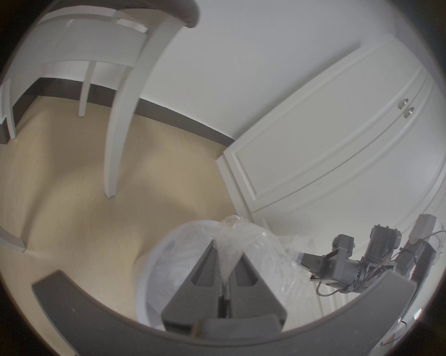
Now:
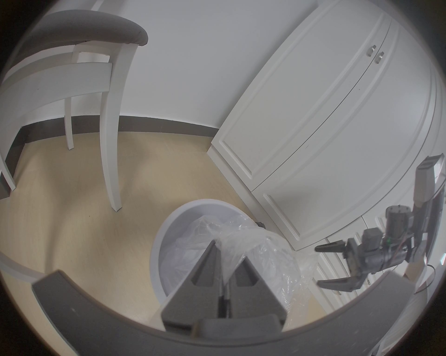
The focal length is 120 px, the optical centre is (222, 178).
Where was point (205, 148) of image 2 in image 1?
[215, 156]
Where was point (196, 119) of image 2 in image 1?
[215, 124]
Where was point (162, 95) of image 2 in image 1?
[189, 91]
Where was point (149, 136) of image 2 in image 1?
[164, 128]
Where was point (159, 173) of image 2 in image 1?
[164, 169]
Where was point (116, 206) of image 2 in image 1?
[109, 192]
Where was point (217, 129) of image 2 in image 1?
[233, 140]
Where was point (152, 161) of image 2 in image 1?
[160, 154]
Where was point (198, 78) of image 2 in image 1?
[229, 85]
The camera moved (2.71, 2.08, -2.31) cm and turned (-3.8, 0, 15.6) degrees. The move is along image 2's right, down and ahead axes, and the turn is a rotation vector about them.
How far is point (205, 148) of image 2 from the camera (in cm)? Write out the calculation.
Match in image 1: (215, 156)
Lens distortion: small
Without the rotation = (215, 156) rotated by (3.8, 0, -15.6) degrees = (208, 151)
Parallax in x = 208 − 205 = 3 px, too small to triangulate
Depth ≈ 84.2 cm
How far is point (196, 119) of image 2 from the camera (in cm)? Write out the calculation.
Match in image 1: (215, 124)
Lens distortion: too large to triangulate
Depth ≈ 77.2 cm
